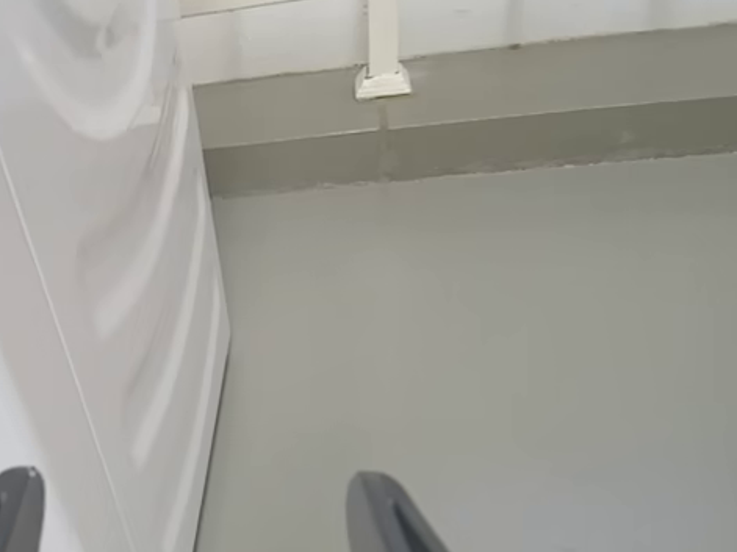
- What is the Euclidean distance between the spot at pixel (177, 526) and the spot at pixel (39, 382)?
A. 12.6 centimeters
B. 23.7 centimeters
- B. 23.7 centimeters
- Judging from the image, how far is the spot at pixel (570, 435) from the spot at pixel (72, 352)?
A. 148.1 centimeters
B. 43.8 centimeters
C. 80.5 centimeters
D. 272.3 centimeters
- B. 43.8 centimeters
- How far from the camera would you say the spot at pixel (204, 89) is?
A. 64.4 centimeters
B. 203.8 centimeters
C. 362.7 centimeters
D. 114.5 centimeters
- D. 114.5 centimeters
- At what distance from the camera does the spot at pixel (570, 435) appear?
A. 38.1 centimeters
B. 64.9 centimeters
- B. 64.9 centimeters
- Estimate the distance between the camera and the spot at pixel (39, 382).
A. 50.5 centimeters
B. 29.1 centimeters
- B. 29.1 centimeters
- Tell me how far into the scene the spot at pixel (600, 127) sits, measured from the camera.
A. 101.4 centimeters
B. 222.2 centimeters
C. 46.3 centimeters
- A. 101.4 centimeters
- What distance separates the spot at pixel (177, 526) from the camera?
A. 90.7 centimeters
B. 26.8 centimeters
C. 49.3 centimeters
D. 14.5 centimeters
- C. 49.3 centimeters
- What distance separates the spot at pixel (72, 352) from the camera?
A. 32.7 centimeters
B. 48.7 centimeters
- A. 32.7 centimeters
